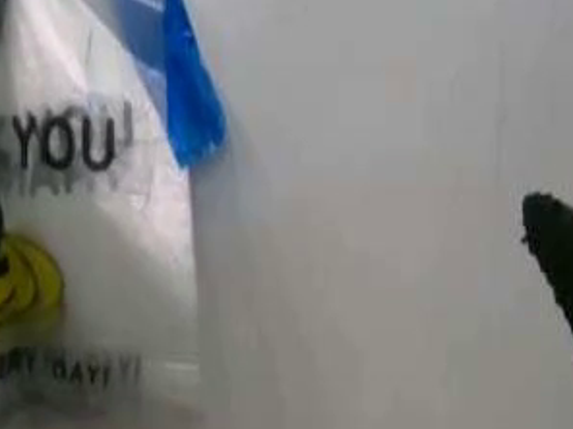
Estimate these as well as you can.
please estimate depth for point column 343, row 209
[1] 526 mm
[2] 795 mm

[1]

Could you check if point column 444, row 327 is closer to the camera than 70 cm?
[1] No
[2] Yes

[2]

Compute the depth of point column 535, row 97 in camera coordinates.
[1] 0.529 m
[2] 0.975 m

[1]

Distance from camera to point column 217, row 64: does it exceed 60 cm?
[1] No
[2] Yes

[1]

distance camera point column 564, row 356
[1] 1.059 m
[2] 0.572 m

[2]

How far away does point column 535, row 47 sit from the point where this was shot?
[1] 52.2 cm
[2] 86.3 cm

[1]

